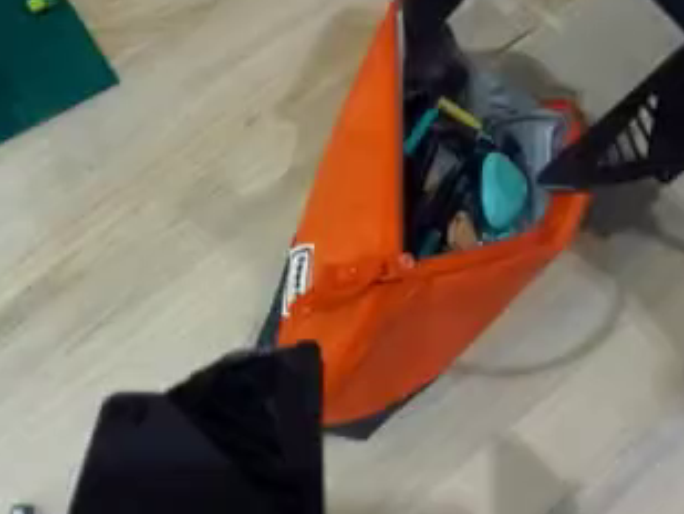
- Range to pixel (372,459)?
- ~43 centimetres
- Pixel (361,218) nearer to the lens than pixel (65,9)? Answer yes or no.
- yes
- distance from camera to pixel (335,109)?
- ~50 centimetres
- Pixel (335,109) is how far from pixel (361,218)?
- ~14 centimetres
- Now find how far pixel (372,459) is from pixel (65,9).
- ~34 centimetres
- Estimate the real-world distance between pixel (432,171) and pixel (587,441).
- ~17 centimetres
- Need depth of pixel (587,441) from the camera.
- ~44 centimetres
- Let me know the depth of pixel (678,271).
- ~48 centimetres
